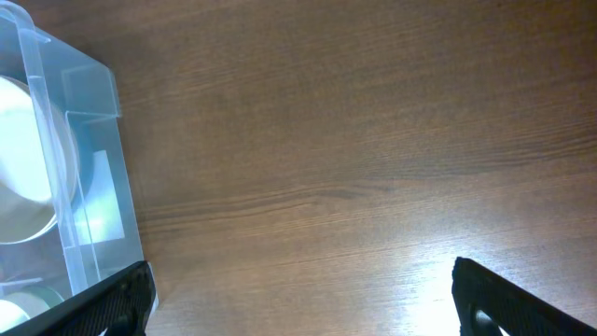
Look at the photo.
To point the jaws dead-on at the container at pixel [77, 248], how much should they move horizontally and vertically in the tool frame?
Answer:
In gripper coordinates, pointing the fingers straight at the container at pixel [77, 248] calls for a shift of 20.9 centimeters to the left and 11.9 centimeters down.
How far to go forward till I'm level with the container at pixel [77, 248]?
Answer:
15.5 centimeters more.
